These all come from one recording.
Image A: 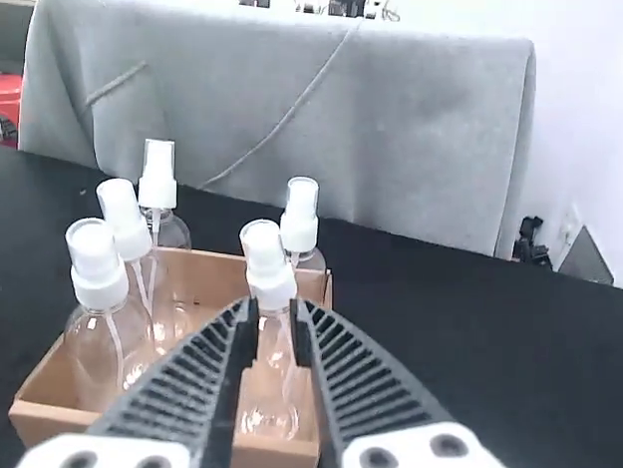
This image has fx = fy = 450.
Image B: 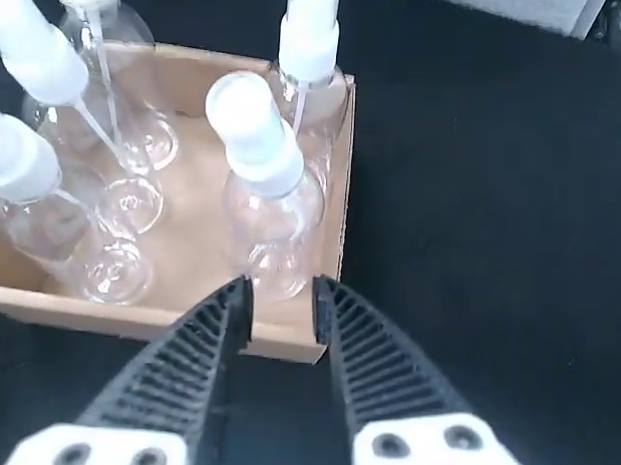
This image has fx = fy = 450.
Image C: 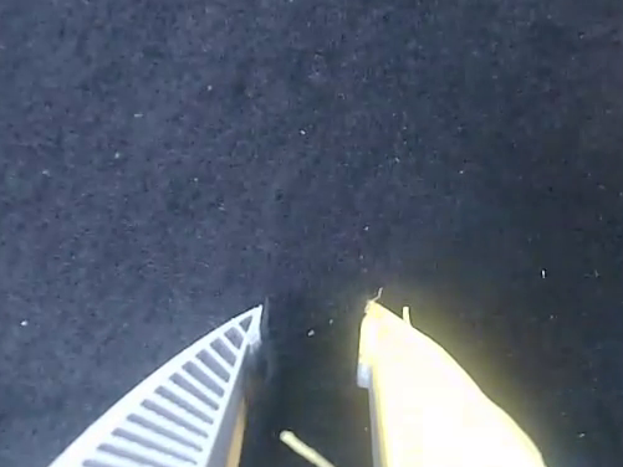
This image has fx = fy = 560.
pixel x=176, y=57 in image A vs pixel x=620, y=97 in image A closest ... Pixel x=176, y=57 in image A
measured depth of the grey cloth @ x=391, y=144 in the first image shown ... 48.0 centimeters
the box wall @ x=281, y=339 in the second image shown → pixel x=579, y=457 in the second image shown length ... 16.0 centimeters
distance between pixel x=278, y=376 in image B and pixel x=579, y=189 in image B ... 21.7 centimeters
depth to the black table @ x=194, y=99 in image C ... 13.9 centimeters
